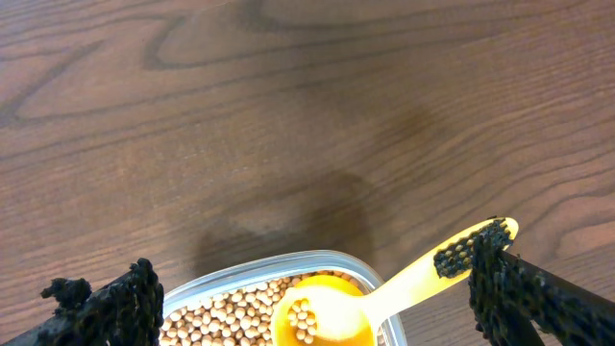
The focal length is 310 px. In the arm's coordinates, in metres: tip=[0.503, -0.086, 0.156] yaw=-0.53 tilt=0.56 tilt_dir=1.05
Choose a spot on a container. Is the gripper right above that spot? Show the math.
Container: pixel (289, 264)
Going straight down, the gripper lands at: (306, 250)
Offset right in the picture ≈ -0.009 m
Offset up in the picture ≈ -0.008 m
Picture right, in the arm's axes = (cos(yaw), sin(yaw)) = (cos(-0.53), sin(-0.53)) = (0.863, -0.506)
Picture up, in the arm's axes = (-sin(yaw), cos(yaw)) = (0.506, 0.863)
Move = offset right · picture right + offset up · picture up = -0.009 · (0.863, -0.506) + (-0.008) · (0.506, 0.863) = (-0.012, -0.002) m
Target = tip + move = (0.503, -0.086) + (-0.012, -0.002) = (0.491, -0.088) m
Distance to move = √((-0.012)² + (-0.002)²) = 0.012 m
Lined up (within 0.02 m)? 0.012 < 0.02, so yes
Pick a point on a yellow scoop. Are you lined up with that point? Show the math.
Yellow scoop: pixel (351, 312)
Going straight down, the gripper lands at: (306, 250)
Offset right in the picture ≈ 0.026 m
Offset up in the picture ≈ -0.035 m
Picture right, in the arm's axes = (cos(yaw), sin(yaw)) = (cos(-0.53), sin(-0.53)) = (0.863, -0.506)
Picture up, in the arm's axes = (-sin(yaw), cos(yaw)) = (0.506, 0.863)
Move = offset right · picture right + offset up · picture up = 0.026 · (0.863, -0.506) + (-0.035) · (0.506, 0.863) = (0.005, -0.043) m
Target = tip + move = (0.503, -0.086) + (0.005, -0.043) = (0.508, -0.129) m
Distance to move = √(0.005² + (-0.043)²) = 0.043 m
Lined up (within 0.02 m)? 0.043 ≥ 0.02, so no
